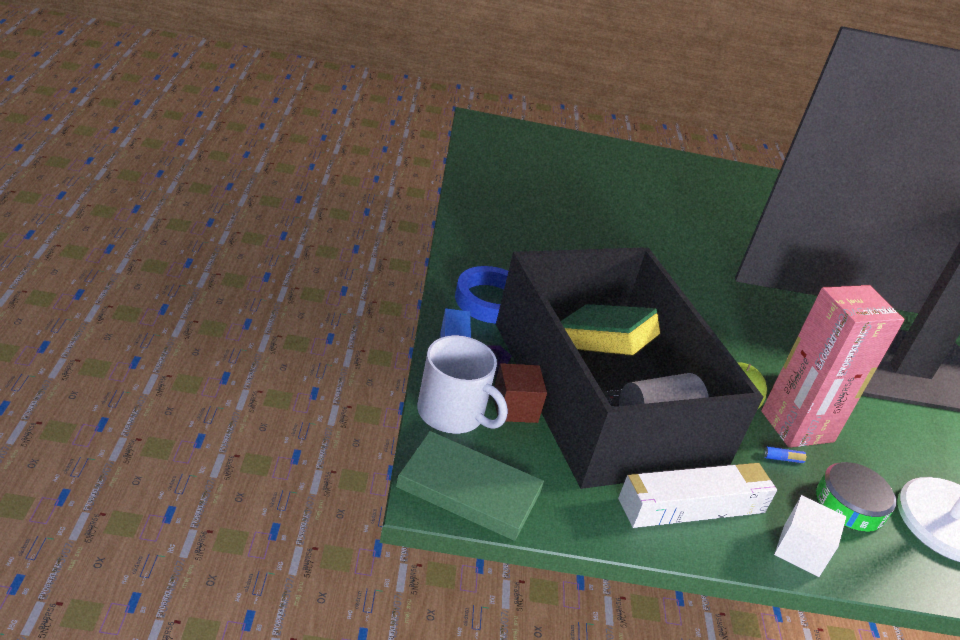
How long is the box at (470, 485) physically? about 14.3cm
